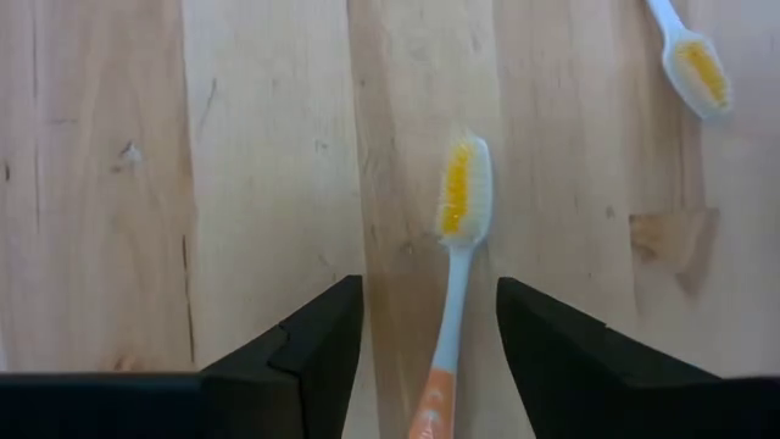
[request] Along the approach direction, how far must the gripper still advance to reach the white-and-orange toothbrush seen at [453, 264]? [inches]
[reply] 0.4 inches
[request] Work out how much the end effector should move sideways and vertically to point at the white-and-orange toothbrush seen at [453, 264]. [inches]
[reply] right 0.3 inches, up 0.1 inches
